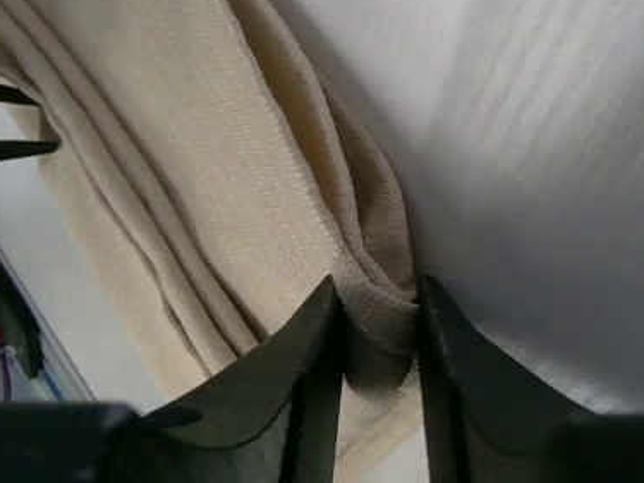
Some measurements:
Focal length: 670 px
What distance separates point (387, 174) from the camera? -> Approx. 14.2 cm
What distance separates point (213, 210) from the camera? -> Approx. 20.2 cm
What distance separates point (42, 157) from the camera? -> Approx. 30.3 cm
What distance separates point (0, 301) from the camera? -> Approx. 51.6 cm
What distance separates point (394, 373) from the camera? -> Approx. 14.7 cm
